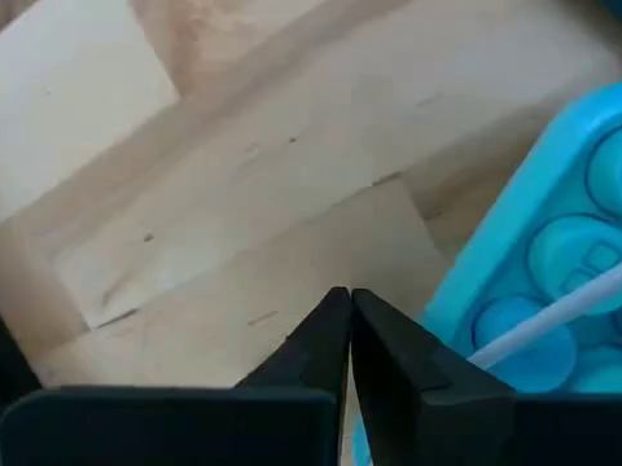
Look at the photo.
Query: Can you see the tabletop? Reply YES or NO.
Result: YES
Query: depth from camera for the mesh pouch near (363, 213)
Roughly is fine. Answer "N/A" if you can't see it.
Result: N/A
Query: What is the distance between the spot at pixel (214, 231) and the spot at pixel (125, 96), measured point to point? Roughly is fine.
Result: 4 cm
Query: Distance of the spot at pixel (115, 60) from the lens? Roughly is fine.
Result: 10 cm
